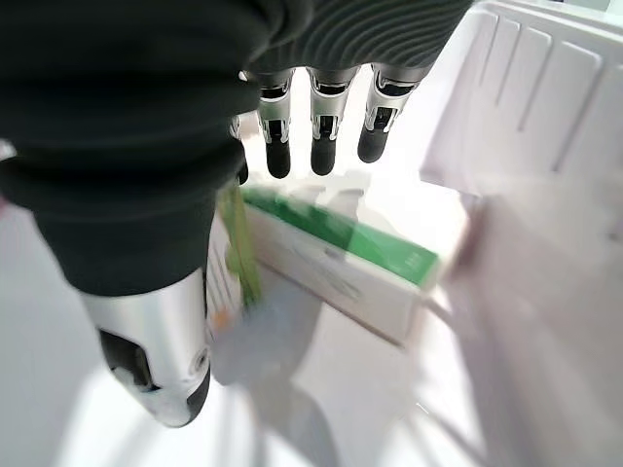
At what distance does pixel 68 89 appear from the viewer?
0.130 feet

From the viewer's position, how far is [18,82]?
39mm

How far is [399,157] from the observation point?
0.669 ft
